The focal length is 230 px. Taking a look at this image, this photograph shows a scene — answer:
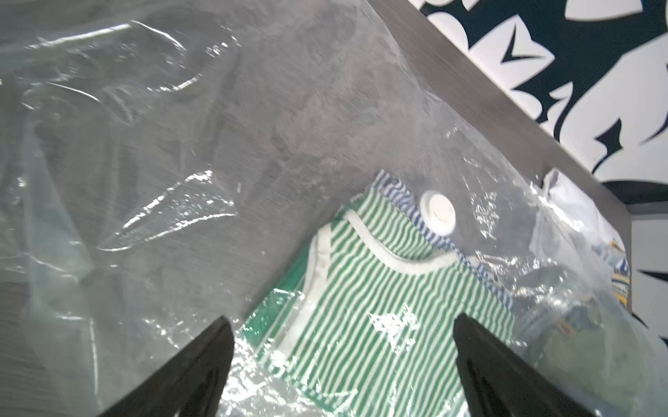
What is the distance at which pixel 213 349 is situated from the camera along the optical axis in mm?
83

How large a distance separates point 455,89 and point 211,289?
460 millimetres

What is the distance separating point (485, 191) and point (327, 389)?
0.366 meters

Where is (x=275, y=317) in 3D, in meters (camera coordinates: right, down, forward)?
(-0.053, 0.095, 0.209)

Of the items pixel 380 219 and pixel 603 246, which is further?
pixel 603 246

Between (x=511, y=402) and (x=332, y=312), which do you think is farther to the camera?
(x=332, y=312)

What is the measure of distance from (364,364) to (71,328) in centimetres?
24.0

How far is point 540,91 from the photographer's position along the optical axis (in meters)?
0.463

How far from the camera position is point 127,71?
21.7 centimetres

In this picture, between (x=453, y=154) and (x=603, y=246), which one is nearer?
(x=453, y=154)

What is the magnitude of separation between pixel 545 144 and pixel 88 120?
732mm

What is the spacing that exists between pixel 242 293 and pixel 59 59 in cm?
24.8

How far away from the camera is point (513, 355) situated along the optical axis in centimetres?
7.2

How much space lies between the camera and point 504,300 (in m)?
0.316

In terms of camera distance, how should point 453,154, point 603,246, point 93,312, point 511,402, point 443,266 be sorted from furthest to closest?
point 603,246 > point 453,154 > point 443,266 > point 93,312 > point 511,402

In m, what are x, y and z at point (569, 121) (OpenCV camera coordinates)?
(0.503, -0.166, 0.498)

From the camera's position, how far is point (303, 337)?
204 millimetres

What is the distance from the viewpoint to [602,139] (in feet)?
1.663

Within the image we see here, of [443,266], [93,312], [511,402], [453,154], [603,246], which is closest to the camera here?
[511,402]

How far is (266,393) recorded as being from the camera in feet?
0.725

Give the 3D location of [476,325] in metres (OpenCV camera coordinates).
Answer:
(0.051, 0.041, 0.084)

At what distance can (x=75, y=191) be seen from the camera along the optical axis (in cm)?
19.1

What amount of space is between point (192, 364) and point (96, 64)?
0.273m
